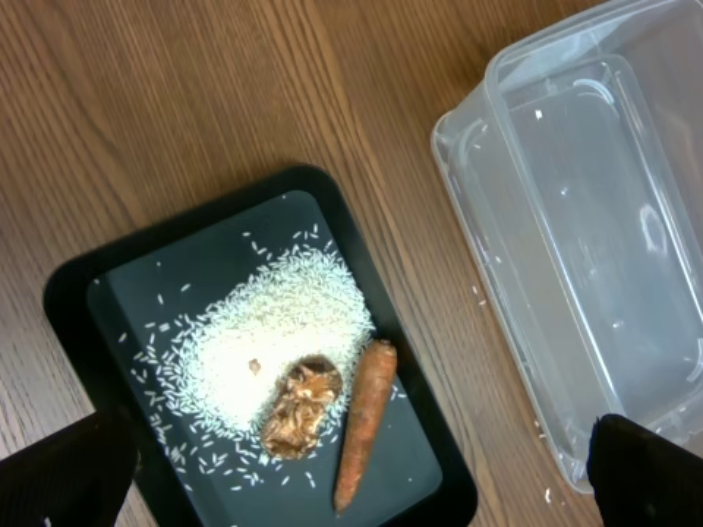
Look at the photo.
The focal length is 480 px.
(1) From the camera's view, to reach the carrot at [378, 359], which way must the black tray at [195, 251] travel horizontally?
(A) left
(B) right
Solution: B
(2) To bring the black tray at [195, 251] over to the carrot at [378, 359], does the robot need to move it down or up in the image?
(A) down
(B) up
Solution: A
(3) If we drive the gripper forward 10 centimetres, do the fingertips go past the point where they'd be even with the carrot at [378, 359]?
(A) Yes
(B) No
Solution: B
